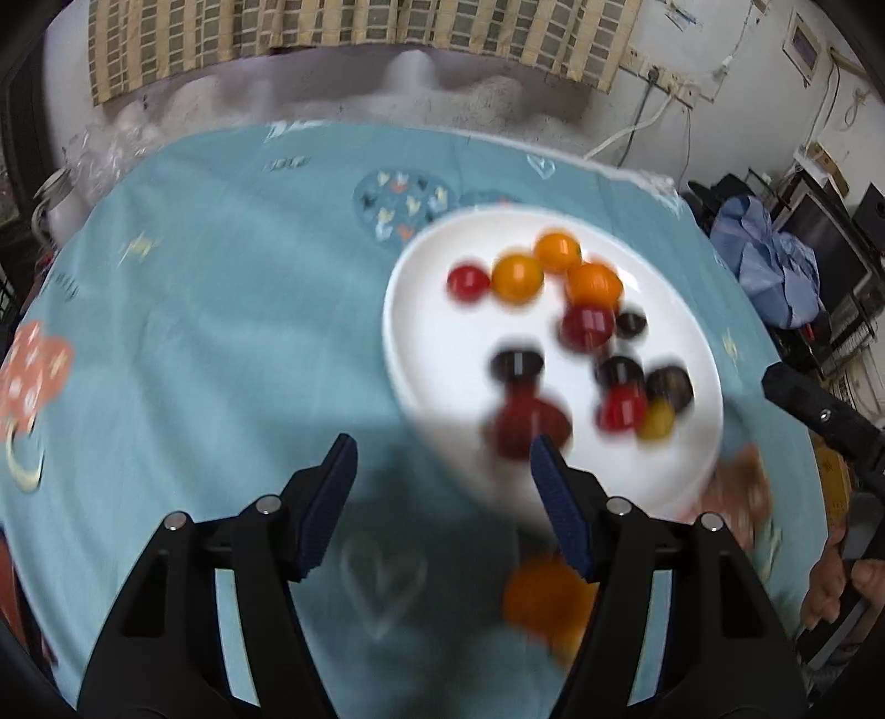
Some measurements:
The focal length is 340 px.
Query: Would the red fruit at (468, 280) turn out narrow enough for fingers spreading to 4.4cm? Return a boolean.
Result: True
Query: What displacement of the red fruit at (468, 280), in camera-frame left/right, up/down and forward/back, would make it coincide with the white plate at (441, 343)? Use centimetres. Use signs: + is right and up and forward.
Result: -1.8, -4.0, -0.7
